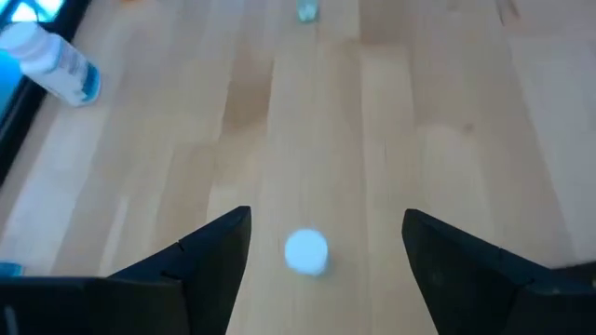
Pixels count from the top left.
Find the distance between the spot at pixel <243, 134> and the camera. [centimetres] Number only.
30.0
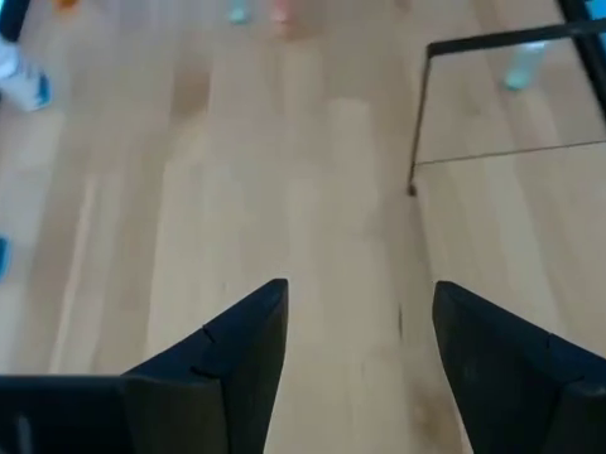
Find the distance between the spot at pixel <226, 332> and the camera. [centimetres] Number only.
7.5
